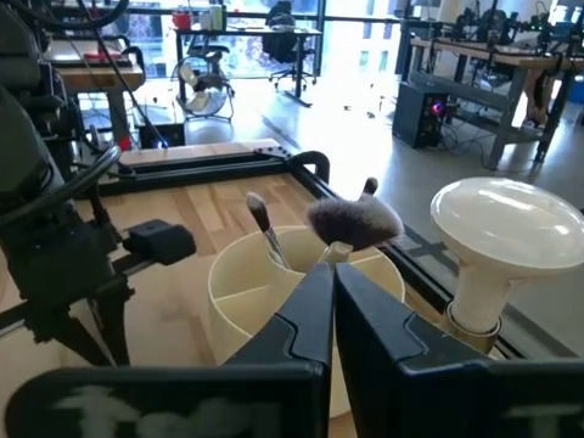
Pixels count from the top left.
Question: How far into the scene is the spot at column 223, row 183, counting from the camera (centimeters)? No need to be exact.
Answer: 65 centimeters.

Question: how much behind the fluffy-headed brush at column 355, row 222 is the spot at column 267, row 122
In centimeters, please. No need to be exact.
Answer: Roughly 333 centimeters farther from the camera.

Question: Find the distance between the fluffy-headed brush at column 355, row 222 and the spot at column 267, row 122. In centimeters, please. No need to be exact.
Answer: About 345 centimeters, straight-line.

Question: What is the direct line distance between the spot at column 405, row 231 and the spot at column 223, row 183 (centimeters)? No need to be exact.
Answer: My estimate is 163 centimeters.

Question: How much distance separates the camera from the spot at column 46, row 269 (centimeters)? No need to be exact.
Answer: Somewhere near 27 centimeters.

